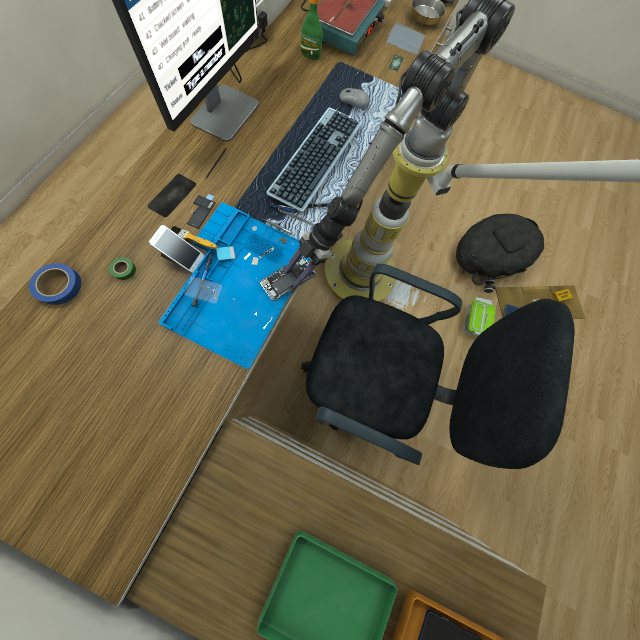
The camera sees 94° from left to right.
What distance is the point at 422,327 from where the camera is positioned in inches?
47.07

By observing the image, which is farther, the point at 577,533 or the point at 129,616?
the point at 577,533

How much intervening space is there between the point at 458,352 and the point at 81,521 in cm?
167.9

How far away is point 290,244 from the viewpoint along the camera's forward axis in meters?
0.927

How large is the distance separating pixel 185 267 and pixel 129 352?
0.272 m

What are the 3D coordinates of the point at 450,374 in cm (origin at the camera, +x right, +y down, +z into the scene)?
(71.6, 29.9, 163.4)

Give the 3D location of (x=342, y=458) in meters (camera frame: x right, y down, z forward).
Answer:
(0.110, 0.678, 1.458)

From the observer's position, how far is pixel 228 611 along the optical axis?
67.5 cm

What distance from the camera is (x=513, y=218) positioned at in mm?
1800

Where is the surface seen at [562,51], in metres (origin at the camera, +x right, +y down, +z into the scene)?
(1.841, -2.039, 2.259)

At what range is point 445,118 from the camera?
767 mm

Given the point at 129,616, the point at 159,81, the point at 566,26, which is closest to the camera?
the point at 129,616

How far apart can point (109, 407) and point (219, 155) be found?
2.741 feet

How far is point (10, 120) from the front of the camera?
1487mm

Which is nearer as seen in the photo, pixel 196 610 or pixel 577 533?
pixel 196 610

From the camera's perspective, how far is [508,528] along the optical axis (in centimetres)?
143.7

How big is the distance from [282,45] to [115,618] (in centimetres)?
183.4

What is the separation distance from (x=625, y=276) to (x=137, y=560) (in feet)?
9.298

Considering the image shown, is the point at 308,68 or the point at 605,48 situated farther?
the point at 605,48

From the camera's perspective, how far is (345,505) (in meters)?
0.760

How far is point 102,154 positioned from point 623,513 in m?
3.516

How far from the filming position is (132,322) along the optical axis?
0.813 metres

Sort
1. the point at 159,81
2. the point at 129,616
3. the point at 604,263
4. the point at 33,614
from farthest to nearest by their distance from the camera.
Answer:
the point at 604,263, the point at 159,81, the point at 129,616, the point at 33,614
